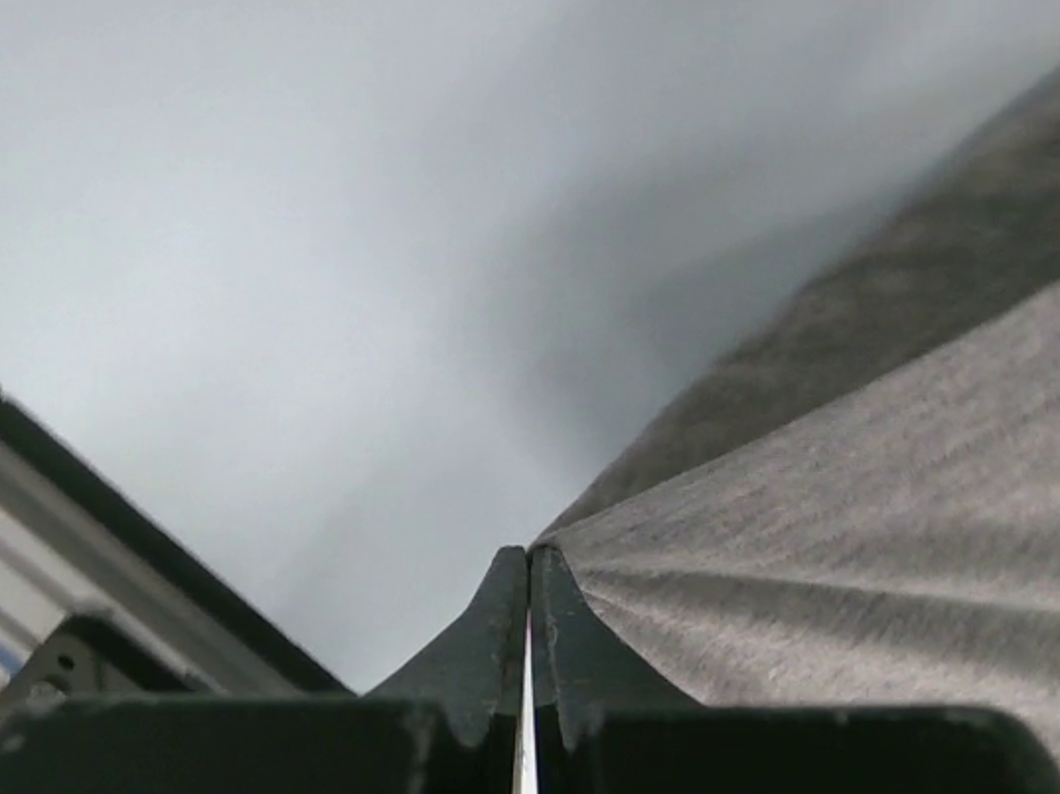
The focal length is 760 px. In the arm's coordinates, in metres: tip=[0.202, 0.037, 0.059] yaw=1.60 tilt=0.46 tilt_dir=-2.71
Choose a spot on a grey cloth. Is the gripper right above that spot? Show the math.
Grey cloth: at (946, 536)
Going straight down, the gripper lands at: (574, 442)
Offset right in the image ~ 0.086 m
Offset up in the image ~ -0.004 m
Image right, in the arm's axes = (cos(yaw), sin(yaw)) = (cos(1.60), sin(1.60)) = (-0.029, 1.000)
Image up, in the arm's axes = (-sin(yaw), cos(yaw)) = (-1.000, -0.029)
Move = offset right * image right + offset up * image up = 0.086 * (-0.029, 1.000) + (-0.004) * (-1.000, -0.029) = (0.002, 0.086) m
New position = tip + move = (0.202, 0.037) + (0.002, 0.086) = (0.204, 0.123) m
Distance to move = sqrt(0.002**2 + 0.086**2) = 0.086 m
Lined up (within 0.02 m)? 0.086 >= 0.02, so no
